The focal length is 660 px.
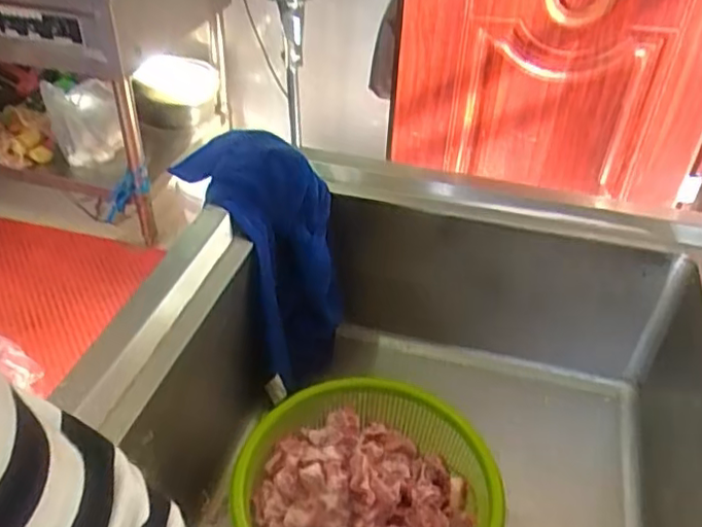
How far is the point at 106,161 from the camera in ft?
6.11

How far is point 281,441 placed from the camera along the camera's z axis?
77.8 centimetres

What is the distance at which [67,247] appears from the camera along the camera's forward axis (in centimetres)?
199.2

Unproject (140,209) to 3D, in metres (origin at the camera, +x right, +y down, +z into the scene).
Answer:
(-0.600, -0.154, 1.885)

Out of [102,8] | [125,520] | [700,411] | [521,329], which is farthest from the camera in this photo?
[102,8]

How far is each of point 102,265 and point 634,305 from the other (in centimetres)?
154.6

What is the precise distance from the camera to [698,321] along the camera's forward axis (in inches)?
32.64

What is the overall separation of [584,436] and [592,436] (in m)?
0.01

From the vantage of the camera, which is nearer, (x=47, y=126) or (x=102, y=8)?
(x=102, y=8)

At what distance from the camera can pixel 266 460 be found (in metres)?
0.78

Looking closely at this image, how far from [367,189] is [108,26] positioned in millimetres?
967

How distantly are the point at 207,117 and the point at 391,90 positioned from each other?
59.8cm

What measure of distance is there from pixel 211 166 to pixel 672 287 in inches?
23.96

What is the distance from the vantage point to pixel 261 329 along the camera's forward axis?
90.3 cm

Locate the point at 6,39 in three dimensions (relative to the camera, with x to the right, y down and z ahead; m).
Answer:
(-0.856, -0.557, 1.646)

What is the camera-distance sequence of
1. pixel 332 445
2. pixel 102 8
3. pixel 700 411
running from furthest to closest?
1. pixel 102 8
2. pixel 700 411
3. pixel 332 445

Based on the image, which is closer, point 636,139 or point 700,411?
point 700,411

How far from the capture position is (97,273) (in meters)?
1.94

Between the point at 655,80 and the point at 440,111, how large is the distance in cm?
58.6

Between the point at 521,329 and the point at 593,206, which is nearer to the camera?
the point at 593,206

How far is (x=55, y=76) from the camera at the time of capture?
6.950 feet

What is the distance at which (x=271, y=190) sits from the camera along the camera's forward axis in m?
0.84

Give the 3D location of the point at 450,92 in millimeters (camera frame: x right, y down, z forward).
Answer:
(252, -435, 1681)
